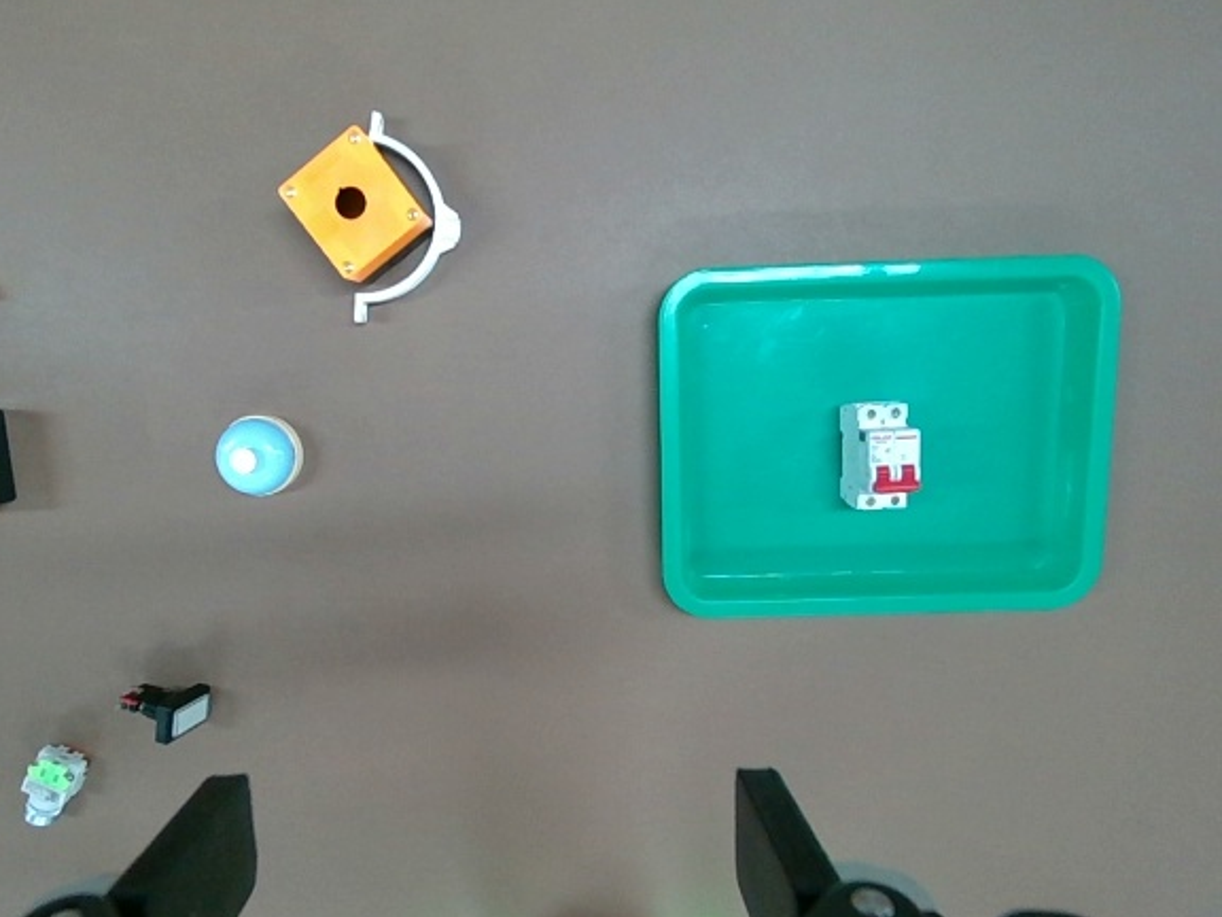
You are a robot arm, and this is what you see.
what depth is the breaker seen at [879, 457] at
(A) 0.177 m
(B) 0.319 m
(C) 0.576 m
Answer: C
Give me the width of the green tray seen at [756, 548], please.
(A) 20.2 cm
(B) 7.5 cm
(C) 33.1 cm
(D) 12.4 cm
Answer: C
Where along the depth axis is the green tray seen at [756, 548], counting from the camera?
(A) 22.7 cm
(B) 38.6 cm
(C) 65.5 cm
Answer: C
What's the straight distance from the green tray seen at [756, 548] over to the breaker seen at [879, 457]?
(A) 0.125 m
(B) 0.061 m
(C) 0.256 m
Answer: A
